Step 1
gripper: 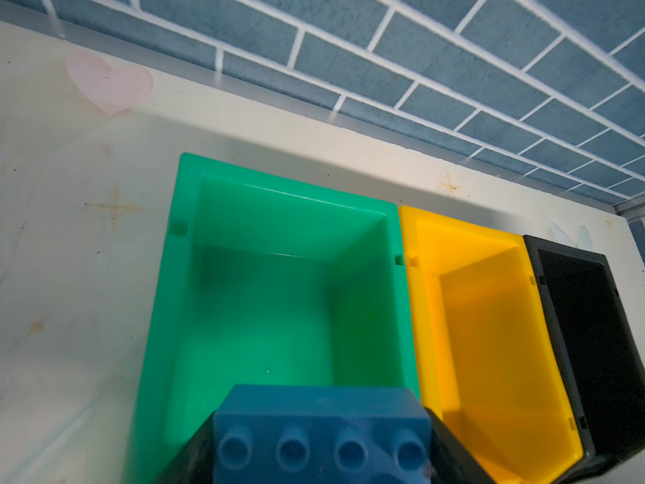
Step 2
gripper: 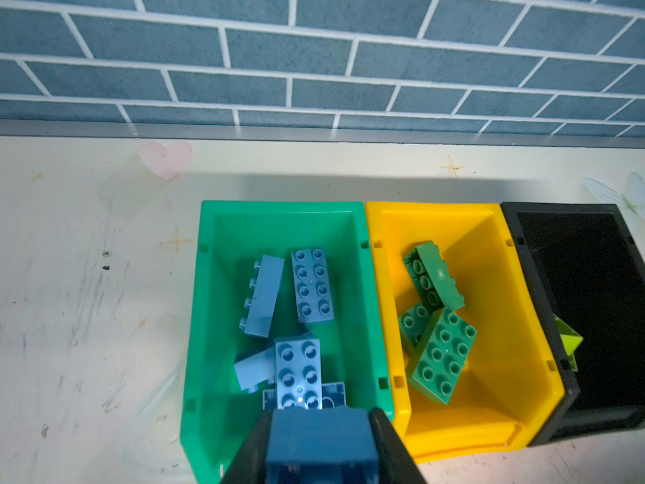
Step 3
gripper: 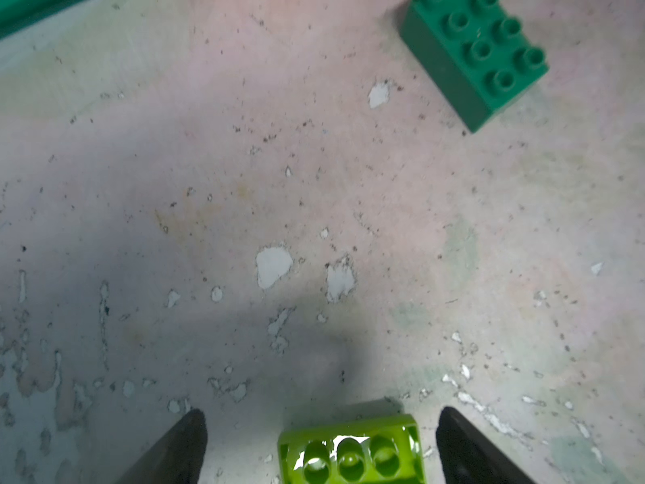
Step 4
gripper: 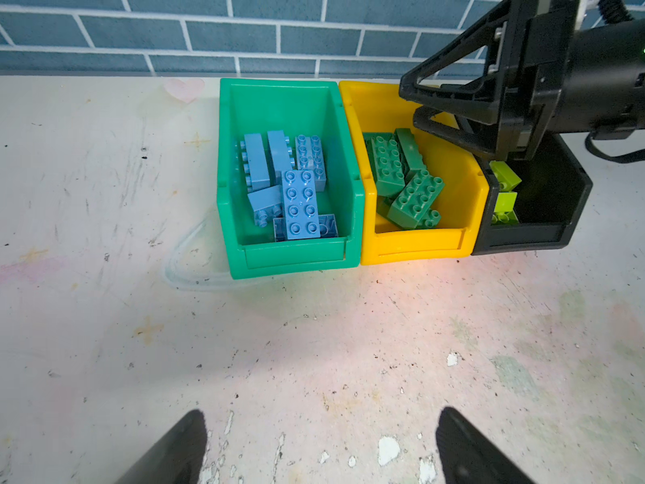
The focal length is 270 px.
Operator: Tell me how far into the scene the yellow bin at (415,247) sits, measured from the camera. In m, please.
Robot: Roughly 0.270 metres
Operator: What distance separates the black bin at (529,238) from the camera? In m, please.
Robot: Roughly 0.298 metres
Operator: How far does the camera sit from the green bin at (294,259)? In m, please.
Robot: Roughly 0.248 metres
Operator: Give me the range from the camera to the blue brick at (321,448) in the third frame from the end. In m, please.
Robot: Roughly 0.068 metres
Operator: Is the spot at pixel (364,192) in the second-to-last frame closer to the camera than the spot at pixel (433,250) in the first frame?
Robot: Yes
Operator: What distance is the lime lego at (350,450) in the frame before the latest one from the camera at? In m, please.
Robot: Roughly 0.115 metres
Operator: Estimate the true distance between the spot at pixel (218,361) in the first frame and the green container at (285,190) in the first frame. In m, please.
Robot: Roughly 0.108 metres
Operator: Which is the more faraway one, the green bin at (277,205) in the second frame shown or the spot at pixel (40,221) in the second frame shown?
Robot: The spot at pixel (40,221) in the second frame shown
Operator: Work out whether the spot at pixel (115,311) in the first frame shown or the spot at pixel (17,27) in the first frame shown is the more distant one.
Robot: The spot at pixel (17,27) in the first frame shown
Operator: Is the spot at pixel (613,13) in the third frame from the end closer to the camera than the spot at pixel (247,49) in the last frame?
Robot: Yes
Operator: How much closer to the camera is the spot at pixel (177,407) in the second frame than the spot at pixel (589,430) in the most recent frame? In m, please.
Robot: 0.039 metres
